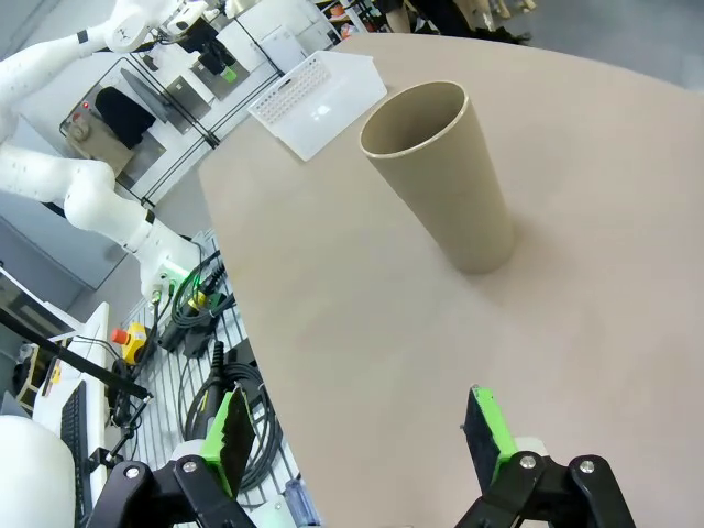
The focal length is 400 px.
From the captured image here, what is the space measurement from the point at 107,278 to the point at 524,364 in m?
4.336

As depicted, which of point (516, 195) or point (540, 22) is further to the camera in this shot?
point (540, 22)

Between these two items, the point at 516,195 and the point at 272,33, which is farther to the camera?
the point at 272,33

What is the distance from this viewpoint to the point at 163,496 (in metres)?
0.084

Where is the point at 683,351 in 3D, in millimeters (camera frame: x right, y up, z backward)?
(237, -55, -216)

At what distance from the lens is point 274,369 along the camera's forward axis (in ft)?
1.400

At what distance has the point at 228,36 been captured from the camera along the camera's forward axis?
3.209 meters

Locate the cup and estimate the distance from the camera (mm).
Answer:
[440,176], 258 mm

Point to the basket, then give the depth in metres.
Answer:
[314,105], 0.609 metres

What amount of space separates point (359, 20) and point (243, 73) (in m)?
1.435

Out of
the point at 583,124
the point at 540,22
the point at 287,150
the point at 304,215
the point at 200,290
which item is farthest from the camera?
the point at 540,22

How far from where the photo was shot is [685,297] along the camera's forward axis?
0.233m

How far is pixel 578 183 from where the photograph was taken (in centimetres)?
34.4

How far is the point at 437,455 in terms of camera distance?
284 mm

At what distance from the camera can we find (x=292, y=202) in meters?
0.600

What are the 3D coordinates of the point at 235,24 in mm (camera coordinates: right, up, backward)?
(-1151, 2394, -3171)

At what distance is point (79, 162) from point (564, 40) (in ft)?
8.261

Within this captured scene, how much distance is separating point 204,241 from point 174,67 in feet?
10.367

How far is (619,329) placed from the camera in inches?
10.07
